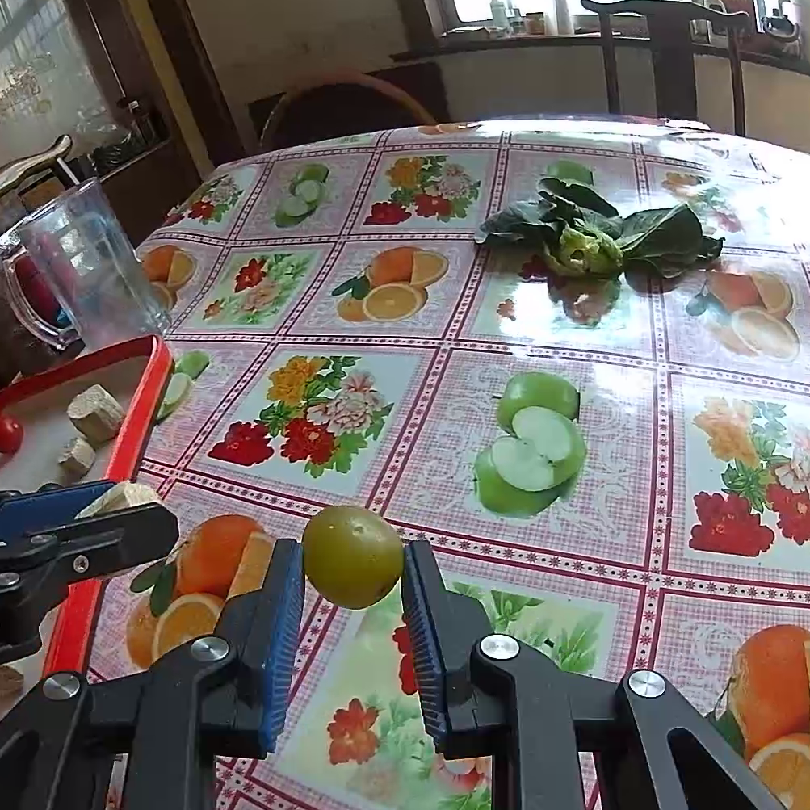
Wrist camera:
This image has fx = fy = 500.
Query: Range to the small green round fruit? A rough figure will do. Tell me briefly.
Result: I'd estimate 115 mm.
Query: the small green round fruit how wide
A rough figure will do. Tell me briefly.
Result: Probably around 27 mm.
